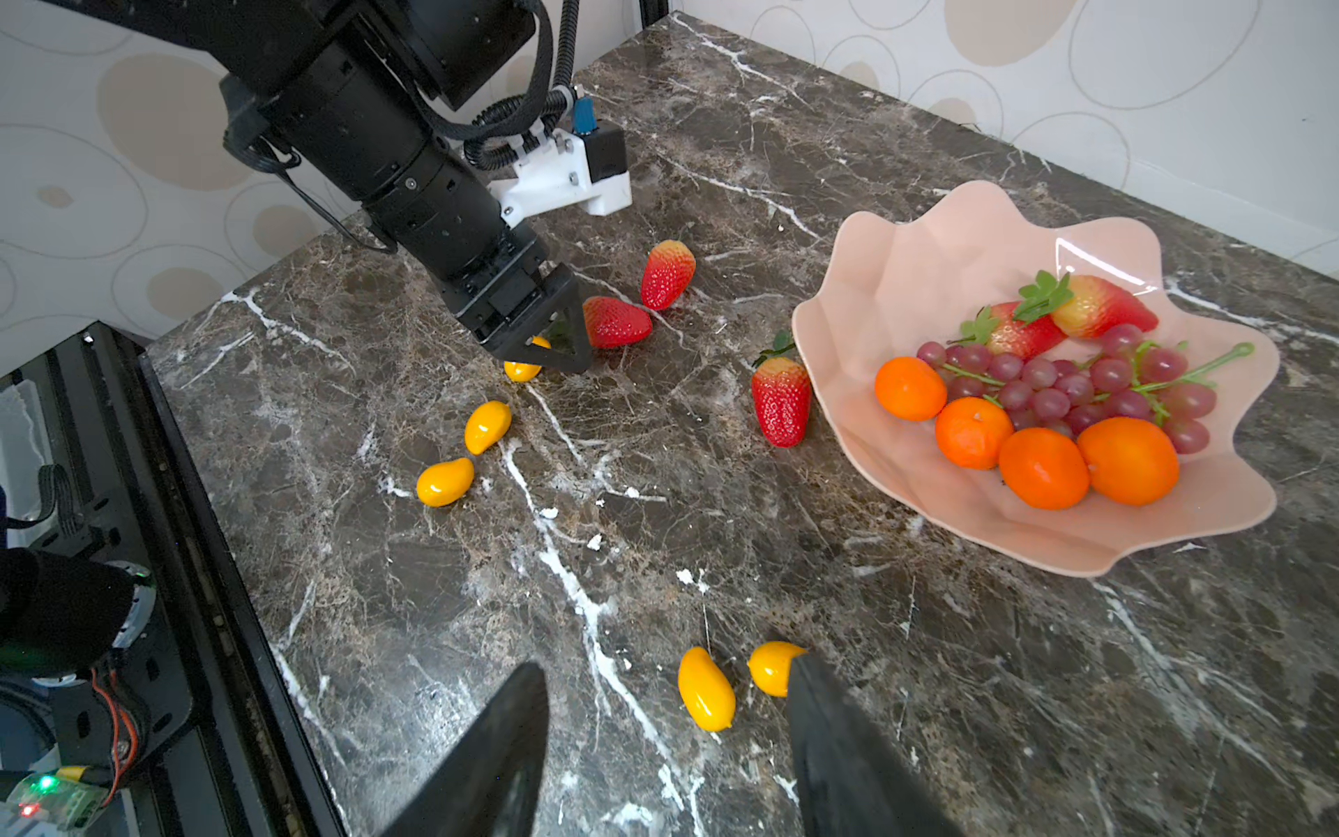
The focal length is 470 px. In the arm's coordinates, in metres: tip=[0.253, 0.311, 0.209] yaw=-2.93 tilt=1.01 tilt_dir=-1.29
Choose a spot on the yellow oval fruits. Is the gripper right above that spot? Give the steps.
Yellow oval fruits: at (705, 688)
Spot straight below the gripper: (700, 701)
Offset right in the image ≈ 0.003 m
Offset up in the image ≈ 0.005 m
Image right, in the arm's axes = (cos(yaw), sin(yaw)) = (cos(-2.93), sin(-2.93)) = (-0.978, -0.210)
Image up, in the arm's axes = (-sin(yaw), cos(yaw)) = (0.210, -0.978)
Move = offset right × image right + offset up × image up = 0.003 × (-0.978, -0.210) + 0.005 × (0.210, -0.978) = (-0.002, -0.006) m
Target = tip + move = (0.253, 0.311) + (-0.002, -0.006) = (0.251, 0.305) m
Distance to move = √((-0.002)² + (-0.006)²) = 0.006 m
Lined up (within 0.02 m)? 0.006 < 0.02, so yes
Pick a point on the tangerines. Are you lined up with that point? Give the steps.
Tangerines: at (1043, 466)
Spot straight below the gripper: (700, 701)
Offset right in the image ≈ 0.191 m
Offset up in the image ≈ 0.101 m
Image right, in the arm's axes = (cos(yaw), sin(yaw)) = (cos(-2.93), sin(-2.93)) = (-0.978, -0.210)
Image up, in the arm's axes = (-sin(yaw), cos(yaw)) = (0.210, -0.978)
Move = offset right × image right + offset up × image up = 0.191 × (-0.978, -0.210) + 0.101 × (0.210, -0.978) = (-0.166, -0.139) m
Target = tip + move = (0.253, 0.311) + (-0.166, -0.139) = (0.087, 0.172) m
Distance to move = √((-0.166)² + (-0.139)²) = 0.217 m
Lined up (within 0.02 m)? 0.217 ≥ 0.02, so no
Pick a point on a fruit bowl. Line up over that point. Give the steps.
Fruit bowl: at (935, 247)
Spot straight below the gripper: (700, 701)
Offset right in the image ≈ 0.185 m
Offset up in the image ≈ 0.269 m
Image right, in the arm's axes = (cos(yaw), sin(yaw)) = (cos(-2.93), sin(-2.93)) = (-0.978, -0.210)
Image up, in the arm's axes = (-sin(yaw), cos(yaw)) = (0.210, -0.978)
Move = offset right × image right + offset up × image up = 0.185 × (-0.978, -0.210) + 0.269 × (0.210, -0.978) = (-0.124, -0.302) m
Target = tip + move = (0.253, 0.311) + (-0.124, -0.302) = (0.129, 0.009) m
Distance to move = √((-0.124)² + (-0.302)²) = 0.326 m
Lined up before moving (within 0.02 m)? 0.326 ≥ 0.02, so no
